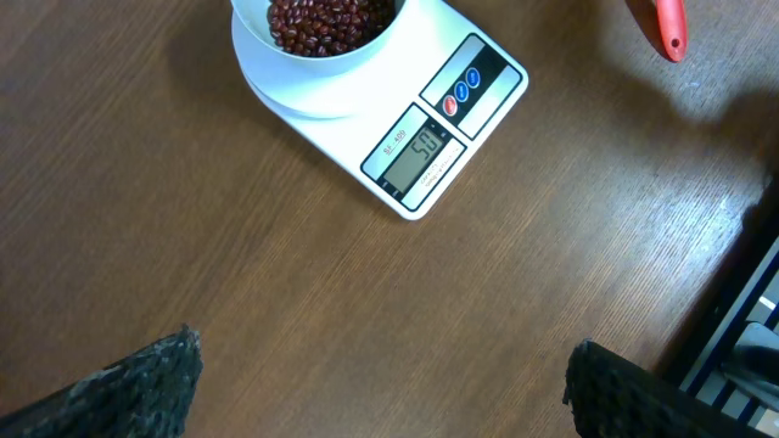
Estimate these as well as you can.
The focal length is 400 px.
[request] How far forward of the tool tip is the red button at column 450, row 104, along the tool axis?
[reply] Estimated 24.7 cm.
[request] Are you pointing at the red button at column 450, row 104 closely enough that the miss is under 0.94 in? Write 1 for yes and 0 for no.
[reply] 0
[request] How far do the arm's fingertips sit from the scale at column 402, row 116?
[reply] Approximately 24.1 cm.
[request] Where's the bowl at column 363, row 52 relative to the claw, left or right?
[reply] It's left for the bowl at column 363, row 52.
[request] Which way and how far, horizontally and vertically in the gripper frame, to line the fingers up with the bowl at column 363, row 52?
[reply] You'd move 1.7 cm to the left and 5.7 cm up.
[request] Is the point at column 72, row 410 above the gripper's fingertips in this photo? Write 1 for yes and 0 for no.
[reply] 0.
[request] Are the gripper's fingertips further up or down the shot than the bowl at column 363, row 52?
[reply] In the shot, the gripper's fingertips appear further down.
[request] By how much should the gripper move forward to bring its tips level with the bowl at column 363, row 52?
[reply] The bowl at column 363, row 52 is 20.5 cm ahead.
